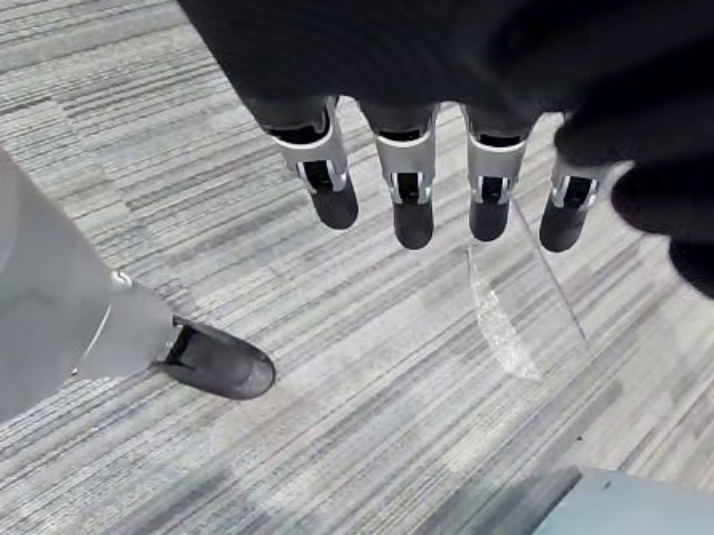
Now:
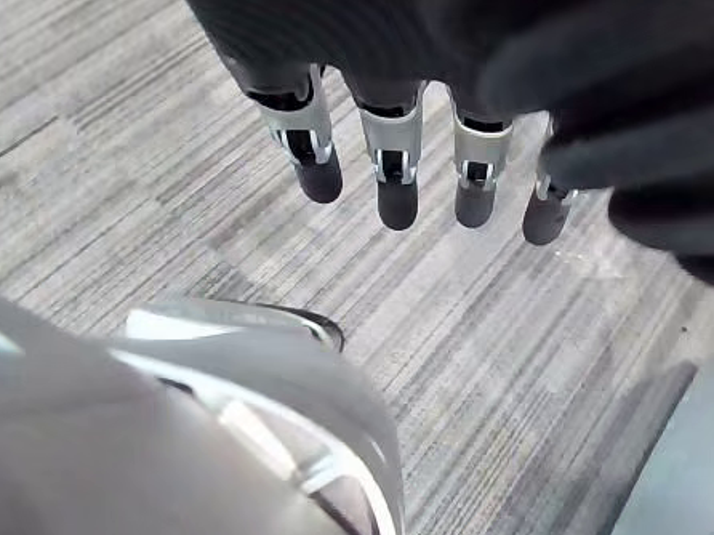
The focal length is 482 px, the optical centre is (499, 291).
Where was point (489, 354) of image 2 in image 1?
[404, 424]
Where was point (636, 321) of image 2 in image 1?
[543, 419]
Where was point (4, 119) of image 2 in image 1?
out of view
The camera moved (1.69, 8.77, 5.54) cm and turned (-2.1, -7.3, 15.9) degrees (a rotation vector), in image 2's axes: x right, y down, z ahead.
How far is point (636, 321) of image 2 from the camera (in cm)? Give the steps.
In image 1: (543, 419)
Lens distortion: small
With the camera's turn undone = (543, 419) rotated by (2.1, 7.3, -15.9) degrees = (636, 378)
Parallax in y = 378 − 321 = 57 px
Pixels from centre = 378 − 291 = 87 px
Depth = (focal length × move down − pixels from centre × move ahead) ÷ parallax = (482 × 8.77 − 87 × 5.54) ÷ 57 = (4227.14 − 481.98) ÷ 57 = 3745.16 ÷ 57 = 65.7 cm
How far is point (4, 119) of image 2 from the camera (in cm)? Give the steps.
In image 1: out of view, so can't triangulate
Depth ≈ 49.0 cm
